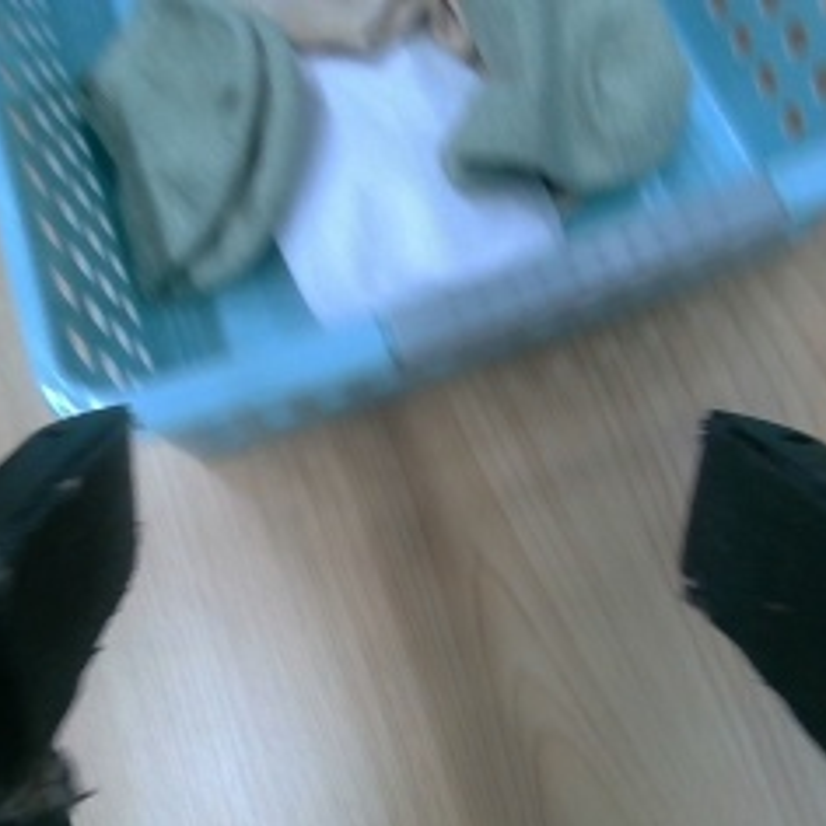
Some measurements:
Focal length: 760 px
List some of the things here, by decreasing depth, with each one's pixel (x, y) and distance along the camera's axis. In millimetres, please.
1. green sock: [197, 106]; 213 mm
2. white cloth: [376, 222]; 211 mm
3. green sock: [579, 96]; 207 mm

